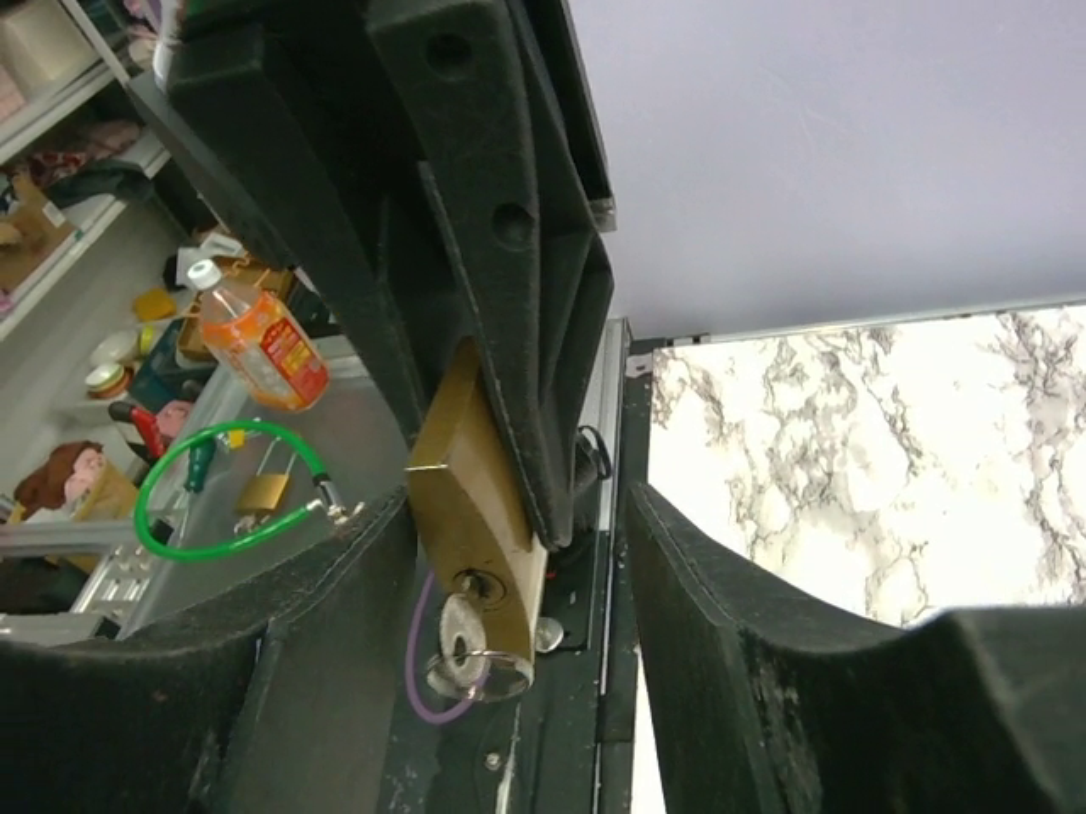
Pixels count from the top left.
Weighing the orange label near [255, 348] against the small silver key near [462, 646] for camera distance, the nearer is the small silver key.
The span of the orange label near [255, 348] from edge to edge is 3 inches.
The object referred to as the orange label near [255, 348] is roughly 5 inches long.
